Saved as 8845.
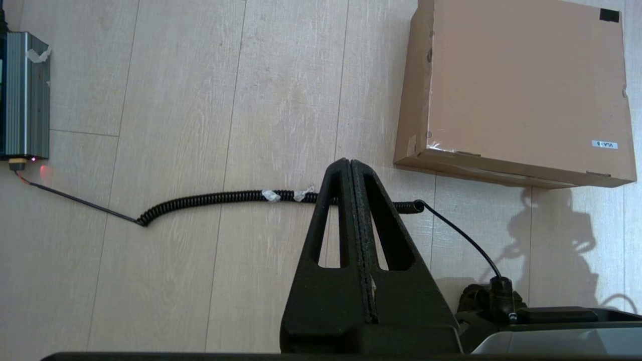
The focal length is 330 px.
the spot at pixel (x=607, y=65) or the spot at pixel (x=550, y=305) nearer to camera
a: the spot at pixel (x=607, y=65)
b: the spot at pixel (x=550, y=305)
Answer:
a
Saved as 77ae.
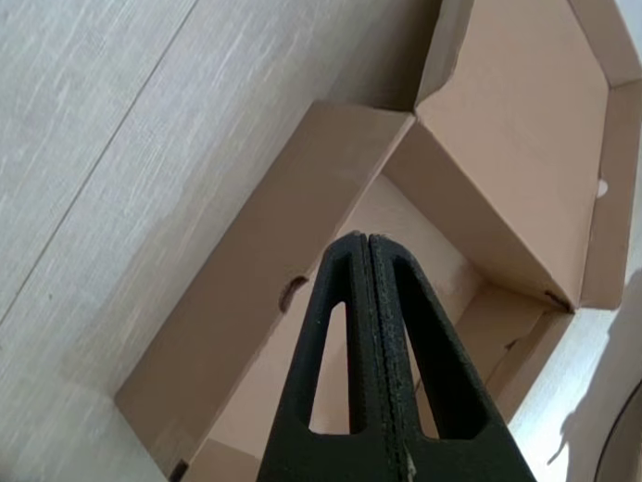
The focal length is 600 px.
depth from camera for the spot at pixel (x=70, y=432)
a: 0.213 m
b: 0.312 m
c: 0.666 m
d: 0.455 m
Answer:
d
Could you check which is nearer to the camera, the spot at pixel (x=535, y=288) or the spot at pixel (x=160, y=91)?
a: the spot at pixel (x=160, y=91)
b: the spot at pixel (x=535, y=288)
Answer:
a
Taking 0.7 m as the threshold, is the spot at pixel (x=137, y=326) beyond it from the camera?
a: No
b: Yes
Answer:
a
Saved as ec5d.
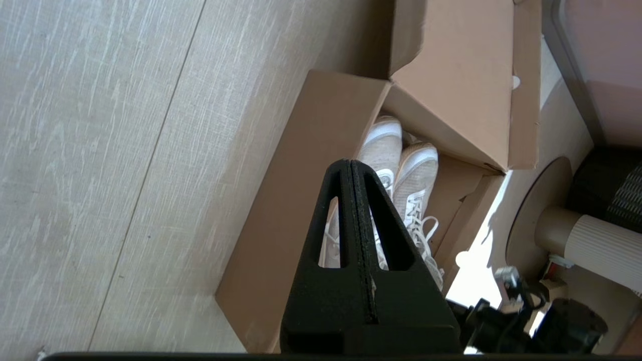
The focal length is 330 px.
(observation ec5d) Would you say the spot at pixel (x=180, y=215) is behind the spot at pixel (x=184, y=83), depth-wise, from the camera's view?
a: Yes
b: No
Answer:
a
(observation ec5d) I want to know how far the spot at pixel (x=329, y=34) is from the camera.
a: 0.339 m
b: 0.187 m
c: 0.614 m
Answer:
a
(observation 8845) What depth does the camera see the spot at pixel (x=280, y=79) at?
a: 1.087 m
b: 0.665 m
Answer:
b
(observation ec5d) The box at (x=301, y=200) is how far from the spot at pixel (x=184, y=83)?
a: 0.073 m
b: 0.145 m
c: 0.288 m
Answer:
b
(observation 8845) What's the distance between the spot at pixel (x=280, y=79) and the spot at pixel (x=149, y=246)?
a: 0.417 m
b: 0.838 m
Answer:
a
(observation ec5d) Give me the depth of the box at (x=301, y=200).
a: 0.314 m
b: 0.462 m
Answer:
a
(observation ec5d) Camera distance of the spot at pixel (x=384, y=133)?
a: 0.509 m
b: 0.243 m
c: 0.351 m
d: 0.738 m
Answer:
c
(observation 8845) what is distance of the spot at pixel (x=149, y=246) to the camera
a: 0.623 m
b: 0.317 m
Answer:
a
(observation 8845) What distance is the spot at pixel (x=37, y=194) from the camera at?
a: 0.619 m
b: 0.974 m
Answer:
a
